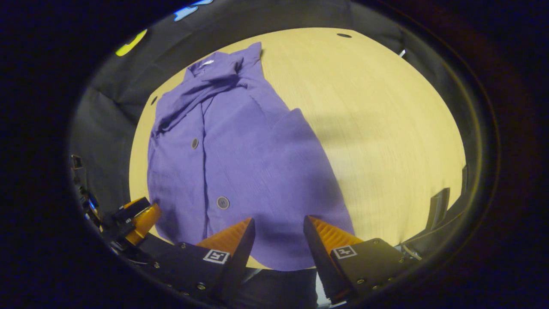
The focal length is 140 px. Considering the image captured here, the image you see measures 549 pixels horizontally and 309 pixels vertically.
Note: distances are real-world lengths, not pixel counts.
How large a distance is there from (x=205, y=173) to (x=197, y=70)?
1.387 feet

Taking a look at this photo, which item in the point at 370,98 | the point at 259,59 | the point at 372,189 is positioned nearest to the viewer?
the point at 372,189

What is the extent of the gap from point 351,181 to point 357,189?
0.014m

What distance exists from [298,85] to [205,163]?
0.212 m

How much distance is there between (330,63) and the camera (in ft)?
0.644

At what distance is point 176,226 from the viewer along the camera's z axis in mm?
182

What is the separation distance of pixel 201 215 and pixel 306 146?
0.193m

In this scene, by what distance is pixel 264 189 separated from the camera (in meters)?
0.163

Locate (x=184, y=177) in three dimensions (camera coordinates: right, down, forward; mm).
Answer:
(-159, 38, 203)

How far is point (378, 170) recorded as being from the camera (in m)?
0.137

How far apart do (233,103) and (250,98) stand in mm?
36

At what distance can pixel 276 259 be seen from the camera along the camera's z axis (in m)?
0.133

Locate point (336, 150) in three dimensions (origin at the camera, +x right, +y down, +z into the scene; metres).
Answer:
(0.076, -0.011, 0.160)

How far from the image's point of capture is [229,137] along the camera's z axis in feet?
0.647

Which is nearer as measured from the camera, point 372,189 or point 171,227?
point 372,189

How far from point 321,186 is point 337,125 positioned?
0.094 metres

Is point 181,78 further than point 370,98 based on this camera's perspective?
Yes

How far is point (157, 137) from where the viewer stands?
0.253 metres

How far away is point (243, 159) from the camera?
0.600 feet

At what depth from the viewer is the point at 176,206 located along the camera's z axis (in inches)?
7.66

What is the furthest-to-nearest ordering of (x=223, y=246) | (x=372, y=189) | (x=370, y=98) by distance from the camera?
1. (x=370, y=98)
2. (x=372, y=189)
3. (x=223, y=246)

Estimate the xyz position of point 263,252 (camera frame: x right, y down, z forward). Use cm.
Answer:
(-1.6, 14.0, 14.1)

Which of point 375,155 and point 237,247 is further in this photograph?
point 375,155
